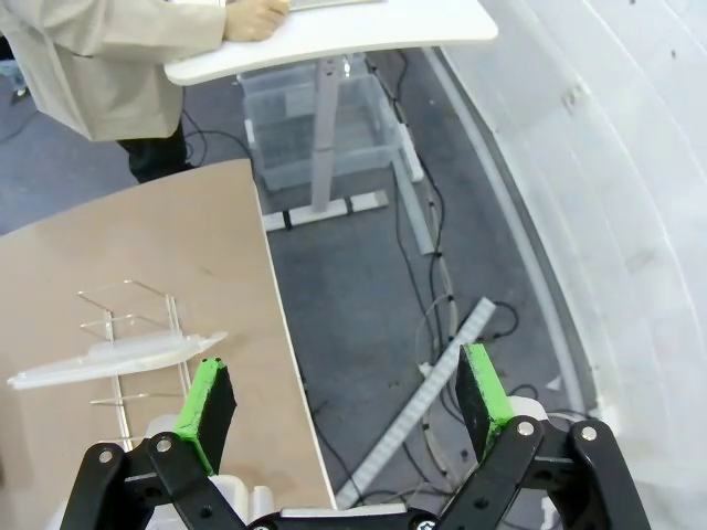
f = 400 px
deeper of the spot at pixel column 607, row 228 and the spot at pixel column 336, row 239 - The spot at pixel column 336, row 239
the spot at pixel column 333, row 23 depth (from camera) - 2ft
the spot at pixel column 569, row 453/the spot at pixel column 16, row 169 closer to camera - The spot at pixel column 569, row 453
camera range to the spot at pixel column 496, row 57 - 4ft
depth at the spot at pixel column 578, row 371 - 4ft
